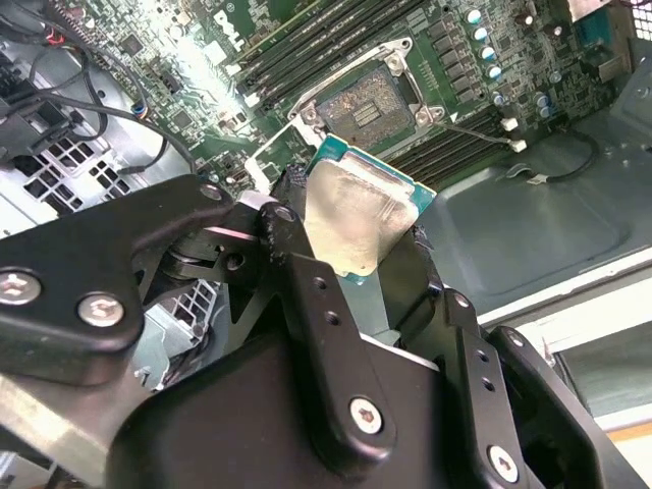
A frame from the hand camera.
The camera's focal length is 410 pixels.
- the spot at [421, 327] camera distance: 118 millimetres.
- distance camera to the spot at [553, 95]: 295 millimetres.
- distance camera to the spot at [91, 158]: 326 millimetres.
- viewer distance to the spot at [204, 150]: 325 millimetres.
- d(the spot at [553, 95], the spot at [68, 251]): 330 millimetres.
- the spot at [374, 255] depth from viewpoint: 157 millimetres.
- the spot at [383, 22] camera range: 268 millimetres.
